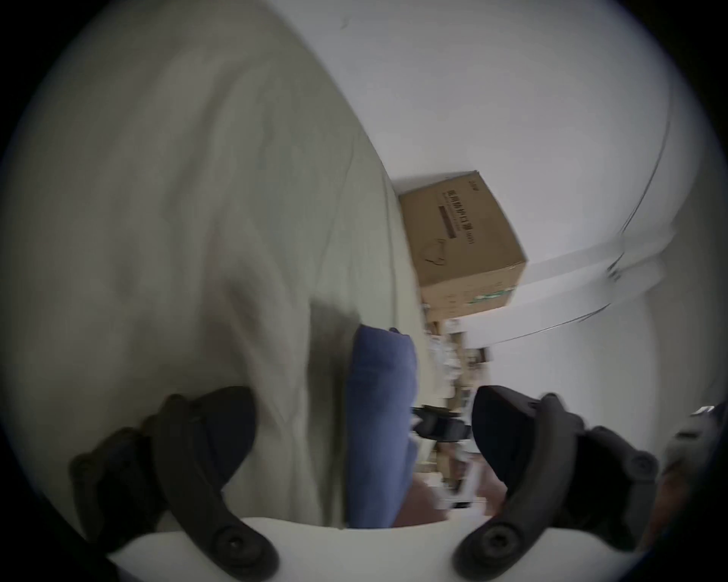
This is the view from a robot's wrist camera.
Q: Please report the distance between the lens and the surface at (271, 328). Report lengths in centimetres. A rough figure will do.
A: 12 cm
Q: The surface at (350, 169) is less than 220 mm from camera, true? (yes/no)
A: No
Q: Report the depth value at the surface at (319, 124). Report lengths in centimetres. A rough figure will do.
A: 28 cm
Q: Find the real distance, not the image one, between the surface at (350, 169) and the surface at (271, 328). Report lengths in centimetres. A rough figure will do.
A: 35 cm
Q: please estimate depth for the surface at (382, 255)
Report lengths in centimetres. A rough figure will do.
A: 41 cm
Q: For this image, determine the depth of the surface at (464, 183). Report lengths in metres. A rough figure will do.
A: 0.99 m
